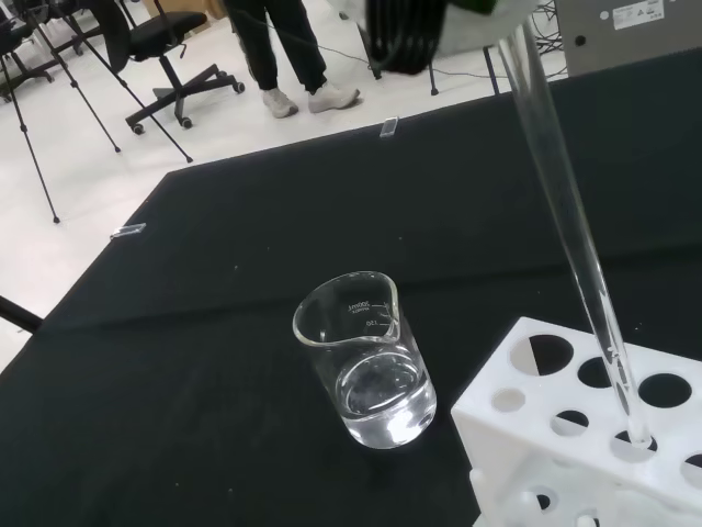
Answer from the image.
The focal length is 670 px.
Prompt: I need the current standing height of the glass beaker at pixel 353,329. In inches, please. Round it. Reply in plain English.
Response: The glass beaker at pixel 353,329 stands 4 inches high.

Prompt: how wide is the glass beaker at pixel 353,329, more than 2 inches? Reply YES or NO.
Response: YES

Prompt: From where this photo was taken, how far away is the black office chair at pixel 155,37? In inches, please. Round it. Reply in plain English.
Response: Along the camera's viewing axis, the black office chair at pixel 155,37 is 141 inches out.

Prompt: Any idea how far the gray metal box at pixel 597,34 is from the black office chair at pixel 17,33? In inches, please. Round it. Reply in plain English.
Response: The real-world distance between the gray metal box at pixel 597,34 and the black office chair at pixel 17,33 is approximately 197 inches.

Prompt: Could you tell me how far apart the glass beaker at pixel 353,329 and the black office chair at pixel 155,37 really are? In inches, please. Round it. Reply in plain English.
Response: The real-world distance between the glass beaker at pixel 353,329 and the black office chair at pixel 155,37 is approximately 139 inches.

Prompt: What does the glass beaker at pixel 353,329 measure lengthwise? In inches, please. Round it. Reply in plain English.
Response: Tip to tip, the glass beaker at pixel 353,329 measures about 5 inches.

